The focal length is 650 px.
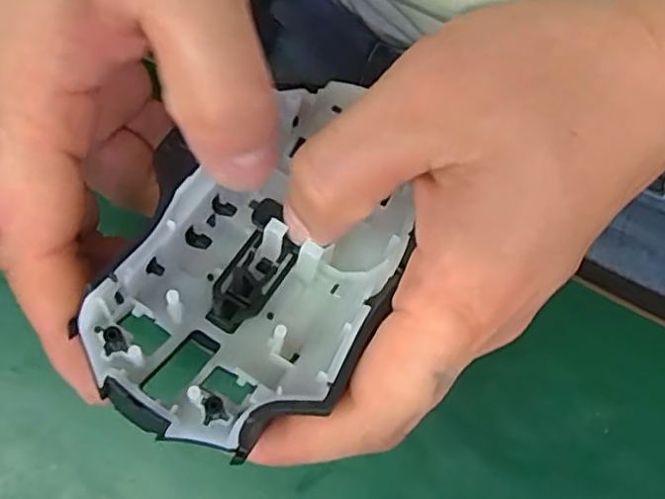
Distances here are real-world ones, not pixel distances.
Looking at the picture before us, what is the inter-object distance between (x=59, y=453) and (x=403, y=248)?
14.6 cm

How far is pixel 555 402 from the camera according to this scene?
0.766 ft

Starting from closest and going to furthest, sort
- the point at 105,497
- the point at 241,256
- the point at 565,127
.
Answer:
the point at 565,127 → the point at 241,256 → the point at 105,497

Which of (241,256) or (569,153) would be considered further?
(241,256)

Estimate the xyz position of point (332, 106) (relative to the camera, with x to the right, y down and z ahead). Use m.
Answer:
(0.000, -0.046, 0.210)

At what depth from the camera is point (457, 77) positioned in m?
0.159

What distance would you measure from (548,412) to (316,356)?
0.327ft

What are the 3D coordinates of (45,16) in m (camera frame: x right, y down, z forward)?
(-0.069, -0.056, 0.156)

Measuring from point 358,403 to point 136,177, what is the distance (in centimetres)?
10.9

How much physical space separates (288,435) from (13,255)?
8.5 cm

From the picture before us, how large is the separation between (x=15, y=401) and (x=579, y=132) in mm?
209

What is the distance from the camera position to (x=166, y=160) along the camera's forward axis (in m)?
0.186

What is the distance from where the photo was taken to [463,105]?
15.8cm

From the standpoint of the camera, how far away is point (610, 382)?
0.237m

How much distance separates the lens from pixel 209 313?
19.8 centimetres

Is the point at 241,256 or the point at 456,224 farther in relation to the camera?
the point at 241,256

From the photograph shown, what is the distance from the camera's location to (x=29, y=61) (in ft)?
0.518

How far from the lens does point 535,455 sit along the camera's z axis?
0.231 meters

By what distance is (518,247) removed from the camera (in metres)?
0.158

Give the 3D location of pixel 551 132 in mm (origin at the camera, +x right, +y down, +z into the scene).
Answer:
(52, -28, 156)

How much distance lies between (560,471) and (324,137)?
149 millimetres

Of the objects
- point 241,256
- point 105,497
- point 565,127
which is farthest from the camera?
point 105,497
